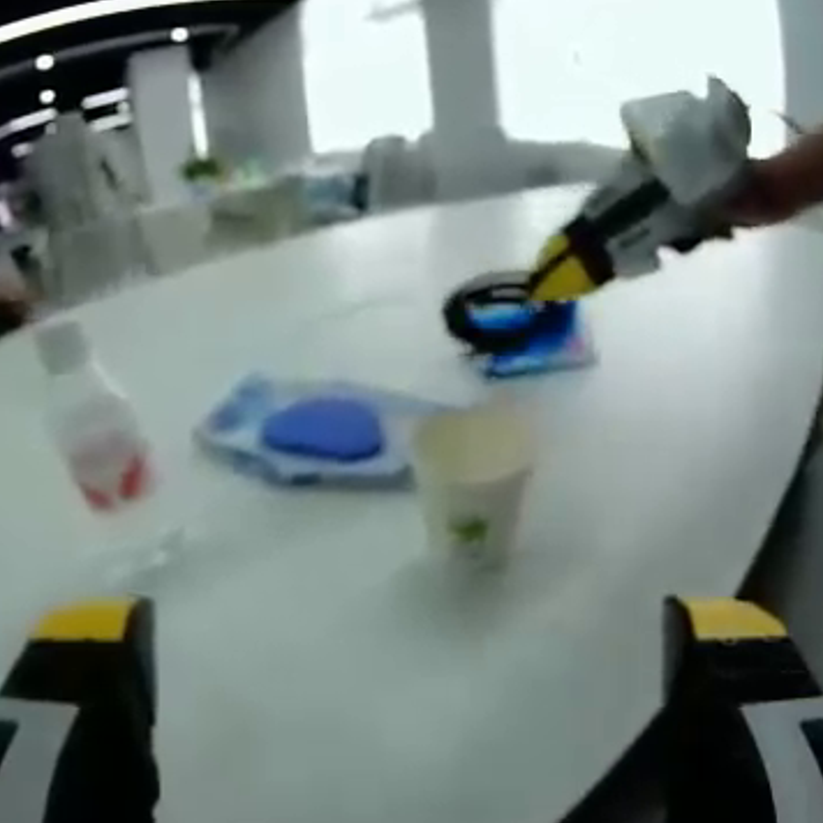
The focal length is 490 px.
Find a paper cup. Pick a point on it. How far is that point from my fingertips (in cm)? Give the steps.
Where the fingertips would meet: pixel (391, 590), depth ≈ 12.4 cm
Paper cup: pixel (470, 456), depth ≈ 26.3 cm
Ahead = object depth − fingertip depth = 26.3 − 12.4 = 13.9 cm
Right of the fingertips ≈ 4.0 cm
Down from the fingertips ≈ -2.0 cm
Straight-line distance = √(ahead² + right² + down²) = √(13.9² + 4.0² + (-2.0)²) = 14.6 cm
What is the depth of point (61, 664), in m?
0.07
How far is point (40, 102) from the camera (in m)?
3.59
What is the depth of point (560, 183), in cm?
256.0
